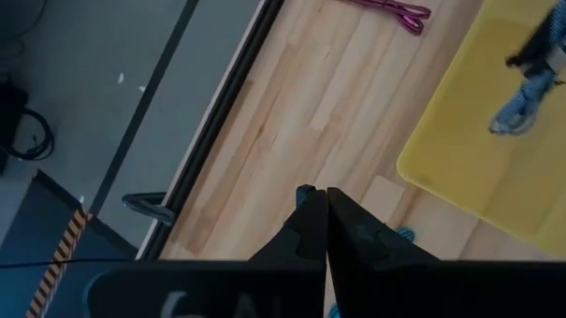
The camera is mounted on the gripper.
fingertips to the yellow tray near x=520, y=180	14.1 inches
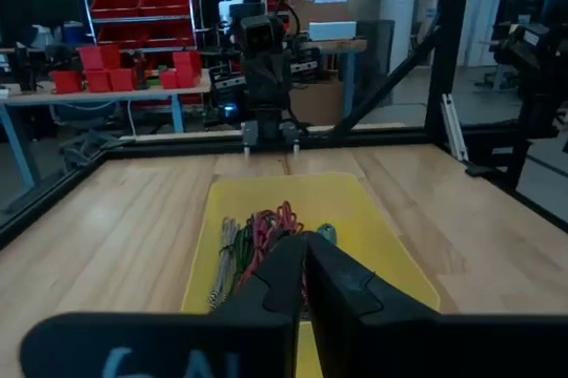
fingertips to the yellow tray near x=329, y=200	14.0 inches
